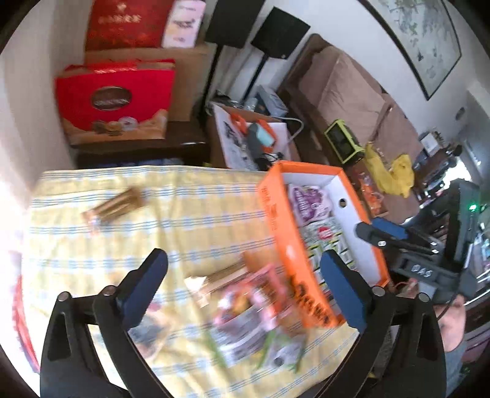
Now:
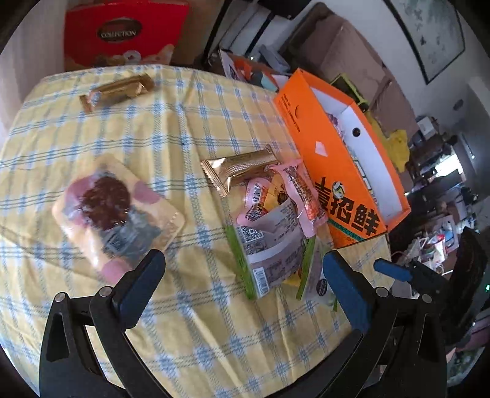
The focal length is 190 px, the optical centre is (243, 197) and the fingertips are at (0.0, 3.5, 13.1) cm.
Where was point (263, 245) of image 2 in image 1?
[230, 341]
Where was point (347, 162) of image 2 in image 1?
[307, 267]
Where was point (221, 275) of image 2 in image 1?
[203, 354]
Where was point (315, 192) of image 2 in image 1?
[283, 289]
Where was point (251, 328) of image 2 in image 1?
[224, 383]
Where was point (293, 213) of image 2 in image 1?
[255, 317]
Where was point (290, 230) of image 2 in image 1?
[252, 329]
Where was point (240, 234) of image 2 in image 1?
[213, 334]
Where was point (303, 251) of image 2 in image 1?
[264, 339]
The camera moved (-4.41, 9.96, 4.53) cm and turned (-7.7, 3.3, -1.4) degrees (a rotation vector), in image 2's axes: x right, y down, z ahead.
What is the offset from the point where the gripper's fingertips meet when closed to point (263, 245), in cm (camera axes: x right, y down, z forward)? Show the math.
Same point in image 1: (230, 341)
Lens distortion: too large to triangulate
Depth ≈ 13.8 cm
Right of the camera = (x - centre x) · depth / focal length = (263 - 243) · 13.8 / 190 = 1.5 cm
Down from the camera = (y - centre y) · depth / focal length = (245 - 197) · 13.8 / 190 = 3.5 cm
Offset = (right, down, depth) - fingertips = (1.5, 3.5, 13.8) - (0.0, 3.5, 13.1) = (1.5, 0.0, 0.7) cm
If I closed now, would that point be between the fingertips? maybe
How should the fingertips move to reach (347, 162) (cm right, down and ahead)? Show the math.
Same point in image 1: (307, 267)
Lens distortion: too large to triangulate
Depth ≈ 17.4 cm
Right of the camera ≈ 10.9 cm
Down from the camera ≈ -3.7 cm
Offset = (right, down, depth) - fingertips = (10.9, -3.7, 17.4) - (0.0, 3.5, 13.1) = (10.9, -7.2, 4.3) cm
If I closed now, would that point be between the fingertips? no
